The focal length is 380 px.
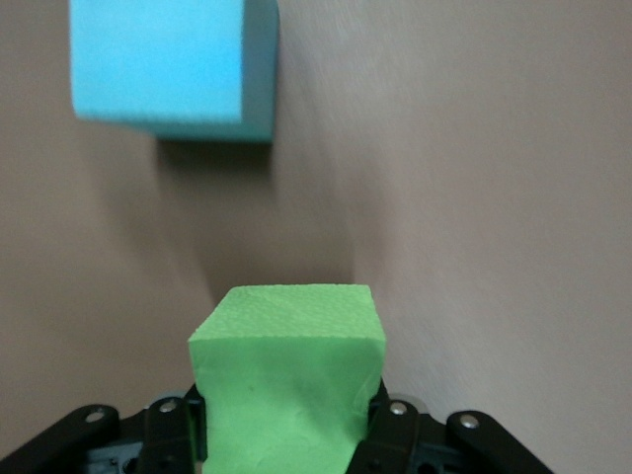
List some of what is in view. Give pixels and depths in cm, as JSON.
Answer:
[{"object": "green cube", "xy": [285, 385], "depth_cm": 11.5}]

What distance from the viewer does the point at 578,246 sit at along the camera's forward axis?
0.182 meters

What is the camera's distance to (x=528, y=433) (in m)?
0.198

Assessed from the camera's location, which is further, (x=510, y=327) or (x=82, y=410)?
(x=510, y=327)

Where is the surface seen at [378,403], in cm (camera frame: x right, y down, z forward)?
(1.9, 5.2, 12.2)

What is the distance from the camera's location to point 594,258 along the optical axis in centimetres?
18.2

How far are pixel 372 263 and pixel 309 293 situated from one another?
0.167 feet

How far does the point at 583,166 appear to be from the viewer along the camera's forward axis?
0.176 meters

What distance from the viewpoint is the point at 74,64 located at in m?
0.127

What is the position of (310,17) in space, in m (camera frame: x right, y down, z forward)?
(-0.004, -0.103, 0.174)

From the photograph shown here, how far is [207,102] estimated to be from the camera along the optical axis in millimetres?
126

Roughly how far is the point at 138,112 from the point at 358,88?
0.320ft

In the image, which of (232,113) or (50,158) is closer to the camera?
(232,113)

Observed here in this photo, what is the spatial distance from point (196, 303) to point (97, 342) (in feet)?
0.201

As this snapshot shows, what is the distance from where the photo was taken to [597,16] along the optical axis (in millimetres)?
166

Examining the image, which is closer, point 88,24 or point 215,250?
point 88,24

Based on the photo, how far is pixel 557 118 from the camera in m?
0.174

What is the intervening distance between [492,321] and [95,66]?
0.199 m
